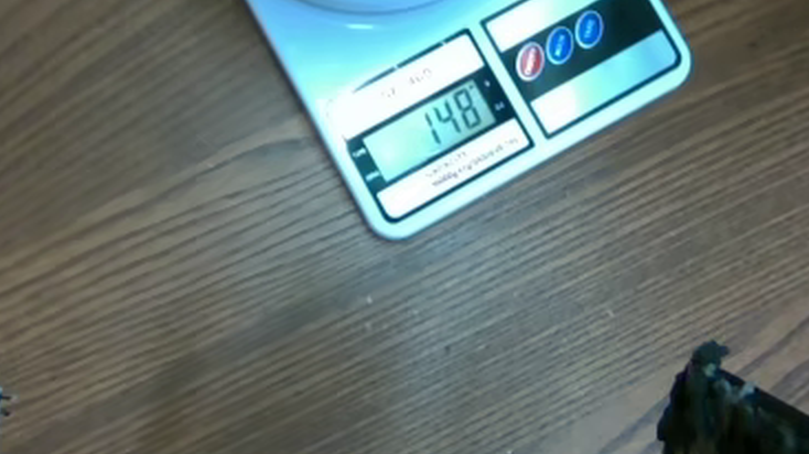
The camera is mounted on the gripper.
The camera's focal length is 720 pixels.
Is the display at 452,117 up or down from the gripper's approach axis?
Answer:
Down
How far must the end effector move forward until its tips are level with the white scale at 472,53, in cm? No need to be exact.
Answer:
21 centimetres
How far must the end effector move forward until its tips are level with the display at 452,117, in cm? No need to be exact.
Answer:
20 centimetres
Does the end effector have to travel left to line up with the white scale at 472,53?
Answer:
Nope
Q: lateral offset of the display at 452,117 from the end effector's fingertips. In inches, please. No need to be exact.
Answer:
2 inches to the right
